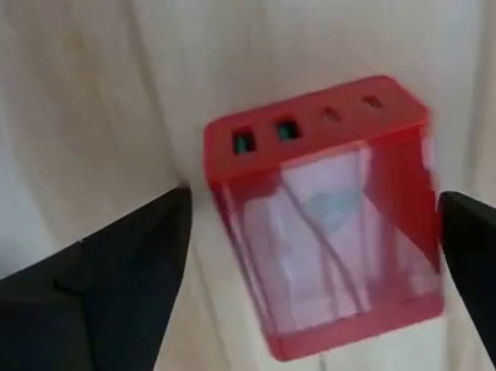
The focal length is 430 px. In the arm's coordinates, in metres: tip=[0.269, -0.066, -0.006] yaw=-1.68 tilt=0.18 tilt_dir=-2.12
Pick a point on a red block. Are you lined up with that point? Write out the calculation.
Red block: pixel (322, 219)
Where the gripper would land: (318, 208)
Gap right in the picture ≈ -0.004 m
Gap up in the picture ≈ 0.012 m, after correcting for the viewing angle (in raw pixels, the point is below the landing spot)
Picture right, in the arm's axes = (cos(yaw), sin(yaw)) = (cos(-1.68), sin(-1.68)) = (-0.109, -0.994)
Picture up, in the arm's axes = (-sin(yaw), cos(yaw)) = (0.994, -0.109)
Move = gap right × picture right + gap up × picture up = -0.004 × (-0.109, -0.994) + 0.012 × (0.994, -0.109) = (0.012, 0.003) m
Goal = tip + move = (0.269, -0.066) + (0.012, 0.003) = (0.281, -0.063) m
Distance to move = √(0.012² + 0.003²) = 0.012 m
Lined up (within 0.02 m)? 0.012 < 0.02, so yes
